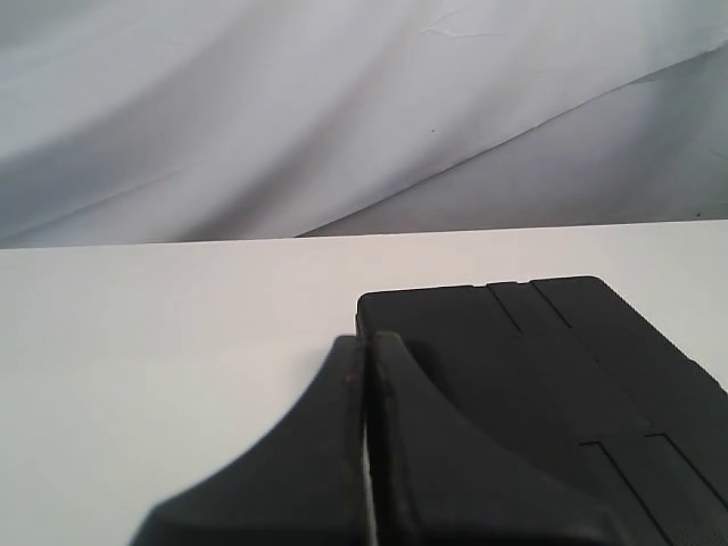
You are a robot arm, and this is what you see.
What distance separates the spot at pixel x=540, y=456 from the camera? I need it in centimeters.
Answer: Approximately 29.9 cm.
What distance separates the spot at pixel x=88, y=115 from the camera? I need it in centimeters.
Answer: Approximately 82.0 cm.
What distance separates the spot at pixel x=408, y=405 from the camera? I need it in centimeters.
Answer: Approximately 8.6 cm.
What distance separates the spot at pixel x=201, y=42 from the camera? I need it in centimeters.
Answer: Approximately 79.6 cm.
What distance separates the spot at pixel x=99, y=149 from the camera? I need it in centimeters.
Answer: Approximately 84.4 cm.
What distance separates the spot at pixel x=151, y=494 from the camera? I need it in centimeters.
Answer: Approximately 35.6 cm.
